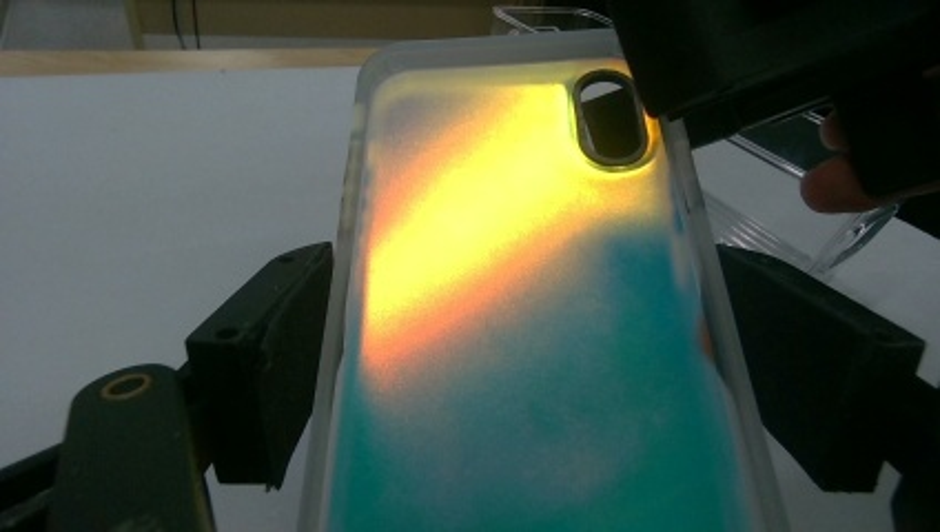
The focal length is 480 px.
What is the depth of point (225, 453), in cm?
6.9
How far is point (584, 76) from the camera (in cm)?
10.0
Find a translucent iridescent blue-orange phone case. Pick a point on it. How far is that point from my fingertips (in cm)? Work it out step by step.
Where the fingertips would meet: at (511, 298), depth ≈ 11.4 cm
Translucent iridescent blue-orange phone case: at (530, 408), depth ≈ 7.5 cm
Forward = object depth − fingertip depth = 7.5 − 11.4 = -3.9 cm
Right of the fingertips ≈ 0.0 cm
Down from the fingertips ≈ 1.5 cm
Distance = √(forward² + right² + down²) = √((-3.9)² + 0.0² + 1.5²) = 4.2 cm
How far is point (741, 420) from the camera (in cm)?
7.3
